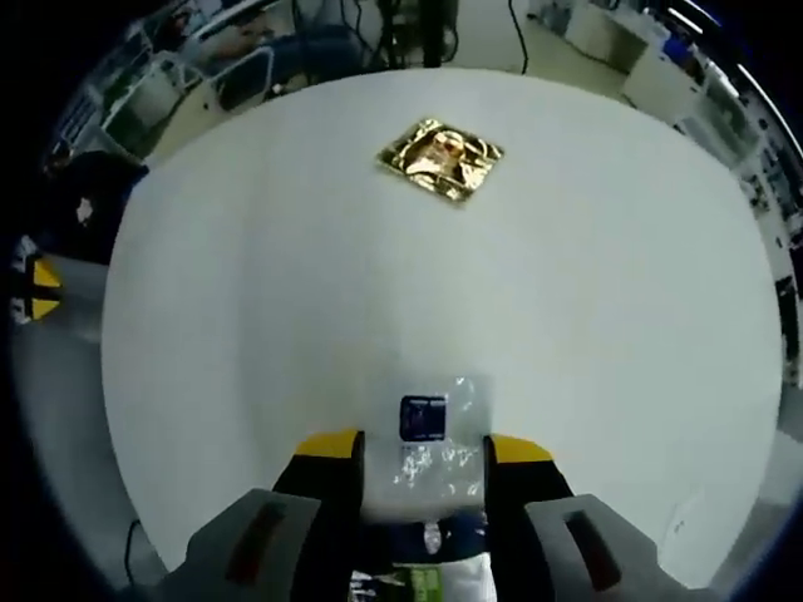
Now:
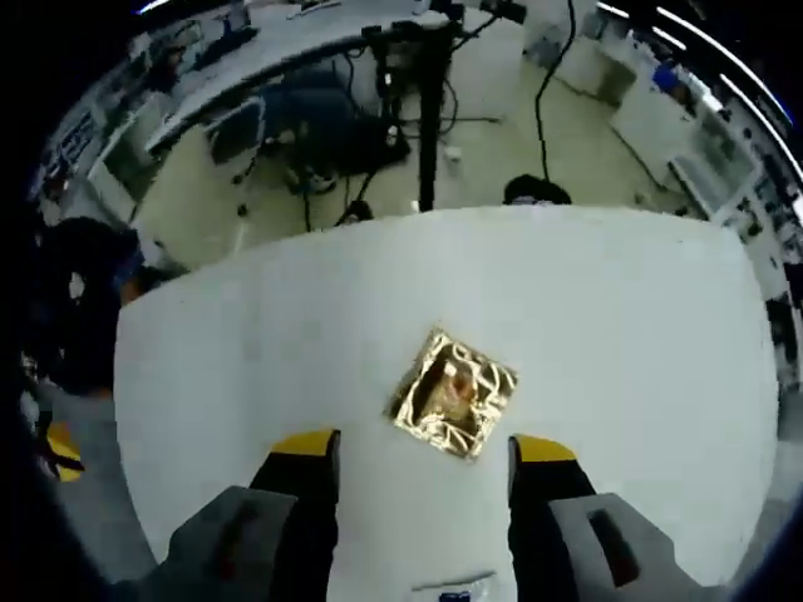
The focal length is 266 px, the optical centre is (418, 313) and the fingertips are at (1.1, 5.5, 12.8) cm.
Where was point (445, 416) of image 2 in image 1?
[436, 167]
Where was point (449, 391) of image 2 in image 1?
[440, 149]
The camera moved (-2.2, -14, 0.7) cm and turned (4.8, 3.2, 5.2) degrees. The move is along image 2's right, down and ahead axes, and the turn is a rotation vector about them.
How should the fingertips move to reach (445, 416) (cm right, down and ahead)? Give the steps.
In image 1: (436, 167)
Lens distortion: too large to triangulate
Depth ≈ 14.7 cm
Right of the camera ≈ 1.6 cm
Down from the camera ≈ 6.0 cm
From the fingertips = (right, down, depth) − fingertips = (1.6, 6.0, 14.7) − (1.1, 5.5, 12.8) = (0.5, 0.5, 1.9) cm
Would the fingertips close on that exact spot? no
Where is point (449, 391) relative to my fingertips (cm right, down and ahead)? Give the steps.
In image 1: (440, 149)
Lens distortion: too large to triangulate
Depth ≈ 15.1 cm
Right of the camera ≈ 1.8 cm
Down from the camera ≈ 4.6 cm
From the fingertips = (right, down, depth) − fingertips = (1.8, 4.6, 15.1) − (1.1, 5.5, 12.8) = (0.7, -0.9, 2.3) cm
Would the fingertips close on that exact spot? no
